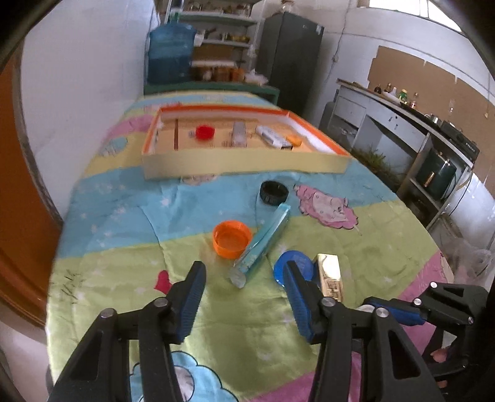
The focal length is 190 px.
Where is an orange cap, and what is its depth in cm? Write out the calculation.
Location: (232, 236)
Opposite edges: (218, 255), (241, 222)
Apparent span = √((241 - 218)² + (255 - 222)²) = 40 px
Physical span ≈ 3.2 cm
Depth = focal length · physical span / apparent span = 190 · 3.2 / 40 = 15.2 cm
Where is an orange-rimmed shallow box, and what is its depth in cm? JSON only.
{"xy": [172, 151], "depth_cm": 17.7}
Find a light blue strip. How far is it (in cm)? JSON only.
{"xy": [117, 208], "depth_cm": 15.5}
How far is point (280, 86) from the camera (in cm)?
177.6
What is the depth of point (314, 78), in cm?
186.6
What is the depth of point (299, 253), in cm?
14.1
